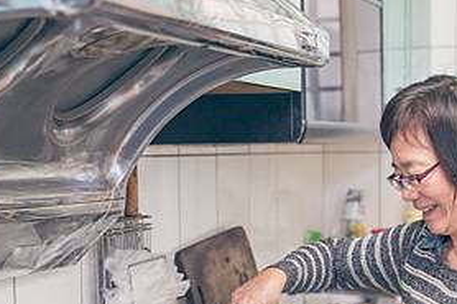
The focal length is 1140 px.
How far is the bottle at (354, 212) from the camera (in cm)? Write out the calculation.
Endpoints: (352, 188), (354, 236)
True size ≈ 15.0 cm
Apparent size = √((354 - 352)² + (236 - 188)²) = 48 px
Distance from the camera = focal length · true size / apparent size = 1140 · 15.0 / 48 = 356.2 cm
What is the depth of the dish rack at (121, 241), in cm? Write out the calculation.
Endpoints: (149, 216), (100, 297)
True size ≈ 17.9 cm
Apparent size = √((149 - 100)² + (297 - 216)²) = 95 px
Distance from the camera = focal length · true size / apparent size = 1140 · 17.9 / 95 = 214.8 cm
